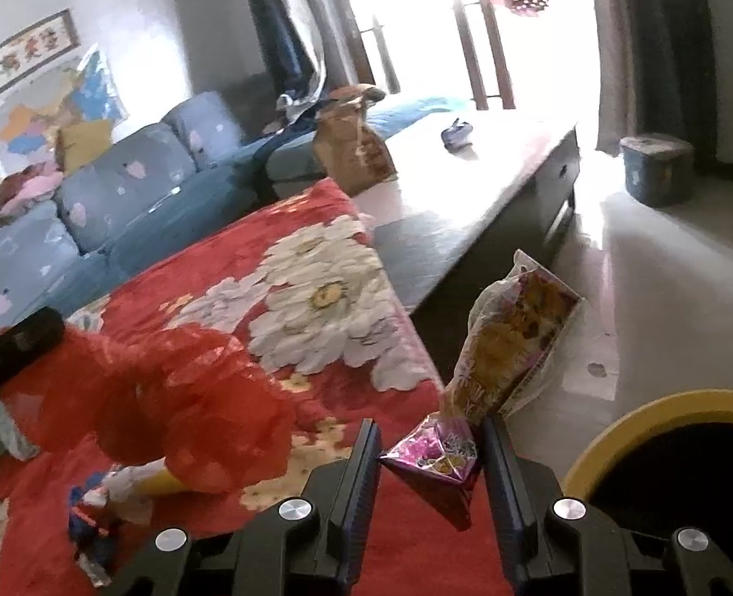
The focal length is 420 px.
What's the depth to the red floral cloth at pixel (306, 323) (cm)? 38.8 cm
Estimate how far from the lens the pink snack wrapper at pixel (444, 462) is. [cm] 9.7 cm
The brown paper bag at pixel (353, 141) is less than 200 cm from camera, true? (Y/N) Y
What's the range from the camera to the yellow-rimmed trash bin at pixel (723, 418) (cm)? 22.6 cm
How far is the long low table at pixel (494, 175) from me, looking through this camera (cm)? 96.4 cm
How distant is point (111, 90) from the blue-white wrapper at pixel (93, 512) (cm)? 319.1 cm
